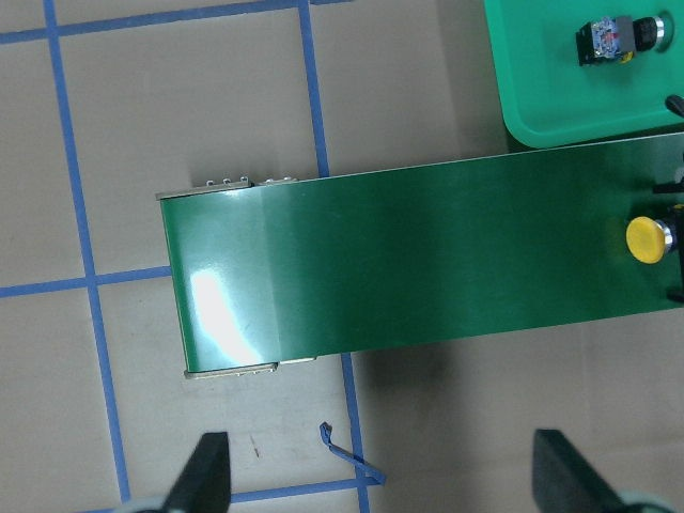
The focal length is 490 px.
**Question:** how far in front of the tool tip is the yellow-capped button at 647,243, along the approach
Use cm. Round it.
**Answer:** 24

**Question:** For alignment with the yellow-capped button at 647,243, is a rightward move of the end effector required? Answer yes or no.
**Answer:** yes

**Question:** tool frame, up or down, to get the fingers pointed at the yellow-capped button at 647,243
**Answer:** up

